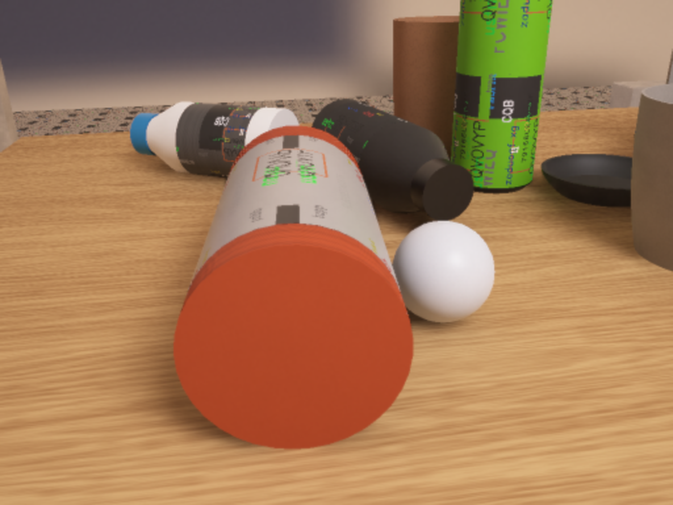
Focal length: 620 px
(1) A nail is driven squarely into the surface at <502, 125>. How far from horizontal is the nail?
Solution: ~0°
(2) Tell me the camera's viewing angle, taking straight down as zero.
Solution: ~66°
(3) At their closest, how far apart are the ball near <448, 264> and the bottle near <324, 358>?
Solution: ~0.6 cm
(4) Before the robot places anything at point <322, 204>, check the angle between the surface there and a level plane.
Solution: ~18°
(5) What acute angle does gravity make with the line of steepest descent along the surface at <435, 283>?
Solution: ~12°
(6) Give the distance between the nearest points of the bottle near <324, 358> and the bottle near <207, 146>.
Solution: ~3.9 cm
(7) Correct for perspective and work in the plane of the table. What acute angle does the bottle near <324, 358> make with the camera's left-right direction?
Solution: ~87°
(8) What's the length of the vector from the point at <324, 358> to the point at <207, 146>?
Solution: ~26.8 cm
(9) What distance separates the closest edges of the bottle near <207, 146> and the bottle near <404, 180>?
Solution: ~0.7 cm
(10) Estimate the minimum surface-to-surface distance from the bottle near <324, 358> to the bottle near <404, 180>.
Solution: ~1.9 cm
